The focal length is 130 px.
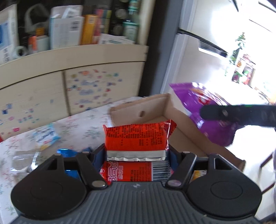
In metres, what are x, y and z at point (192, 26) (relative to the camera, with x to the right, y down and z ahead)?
(0.172, -0.276, 0.300)

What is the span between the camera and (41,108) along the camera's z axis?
29.0cm

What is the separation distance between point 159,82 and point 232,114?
1.432ft

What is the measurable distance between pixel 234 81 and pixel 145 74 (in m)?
3.398

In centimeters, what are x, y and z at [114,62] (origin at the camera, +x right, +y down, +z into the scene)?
(-6.7, -16.1, 35.7)

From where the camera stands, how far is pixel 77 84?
0.328 m

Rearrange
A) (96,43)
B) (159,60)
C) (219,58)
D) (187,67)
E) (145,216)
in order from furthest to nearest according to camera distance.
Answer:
(219,58), (159,60), (187,67), (96,43), (145,216)

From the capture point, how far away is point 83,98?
36.6 cm

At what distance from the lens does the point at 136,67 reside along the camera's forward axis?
0.420m

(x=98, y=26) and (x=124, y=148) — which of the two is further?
(x=98, y=26)

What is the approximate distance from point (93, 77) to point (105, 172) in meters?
0.298

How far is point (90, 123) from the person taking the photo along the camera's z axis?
14.00 inches

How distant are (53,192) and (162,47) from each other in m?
0.509

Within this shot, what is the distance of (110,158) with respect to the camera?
12.1cm

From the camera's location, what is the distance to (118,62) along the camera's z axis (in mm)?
368

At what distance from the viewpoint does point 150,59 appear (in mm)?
493

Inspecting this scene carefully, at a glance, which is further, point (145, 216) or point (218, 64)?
point (218, 64)

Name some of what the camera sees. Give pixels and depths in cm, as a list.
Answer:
- red snack packet (136, 137): 13.1 cm
- purple packet (216, 130): 11.9 cm
- light blue snack packet (46, 135): 26.9 cm
- open cardboard box (155, 105): 35.5 cm
- tablecloth (82, 125): 34.3 cm
- blue wrapper (68, 152): 21.7 cm
